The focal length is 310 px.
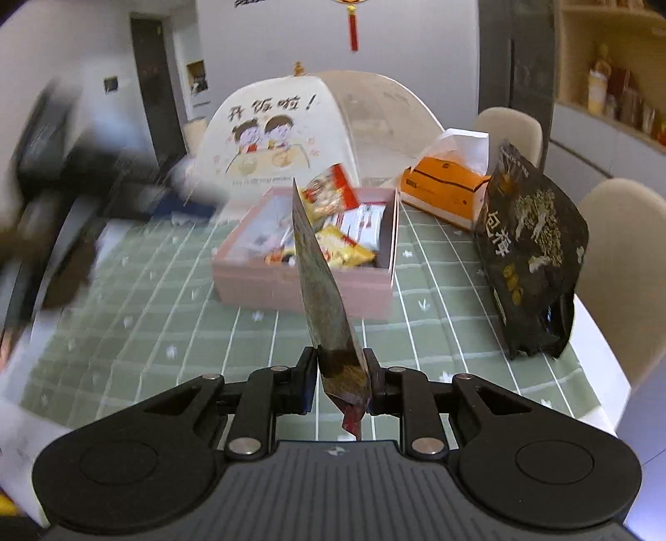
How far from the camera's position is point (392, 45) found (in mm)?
1469

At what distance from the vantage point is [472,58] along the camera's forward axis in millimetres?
1448

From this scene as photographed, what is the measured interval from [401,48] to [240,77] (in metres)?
1.037

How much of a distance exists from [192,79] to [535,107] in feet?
12.925

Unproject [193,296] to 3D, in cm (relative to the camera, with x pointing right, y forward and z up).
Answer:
(-18.9, 38.6, -1.8)

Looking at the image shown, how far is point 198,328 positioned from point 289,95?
0.443 m

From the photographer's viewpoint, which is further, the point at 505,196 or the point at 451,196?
the point at 451,196

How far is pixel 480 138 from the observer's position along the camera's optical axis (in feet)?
1.233

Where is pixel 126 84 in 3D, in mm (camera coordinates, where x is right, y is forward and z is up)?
(-2057, 2074, 1963)

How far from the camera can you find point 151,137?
8.958 feet

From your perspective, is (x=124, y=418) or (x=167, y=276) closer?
(x=124, y=418)

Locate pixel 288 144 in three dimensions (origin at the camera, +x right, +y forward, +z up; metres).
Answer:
(-0.082, 0.505, 0.244)

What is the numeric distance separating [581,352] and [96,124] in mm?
3158

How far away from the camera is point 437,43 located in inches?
56.11

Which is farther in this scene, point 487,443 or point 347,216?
point 347,216

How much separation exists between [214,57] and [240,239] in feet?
6.422

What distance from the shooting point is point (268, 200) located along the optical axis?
46.0 cm

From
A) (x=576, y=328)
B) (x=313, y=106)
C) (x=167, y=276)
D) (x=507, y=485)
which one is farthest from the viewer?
(x=313, y=106)

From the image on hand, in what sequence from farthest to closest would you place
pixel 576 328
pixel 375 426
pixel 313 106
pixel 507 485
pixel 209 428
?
1. pixel 313 106
2. pixel 576 328
3. pixel 375 426
4. pixel 209 428
5. pixel 507 485

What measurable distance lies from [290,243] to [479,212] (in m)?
0.275

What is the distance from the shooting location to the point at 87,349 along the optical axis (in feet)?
1.032

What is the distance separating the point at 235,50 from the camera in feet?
4.988

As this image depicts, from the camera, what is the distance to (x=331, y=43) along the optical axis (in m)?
1.490
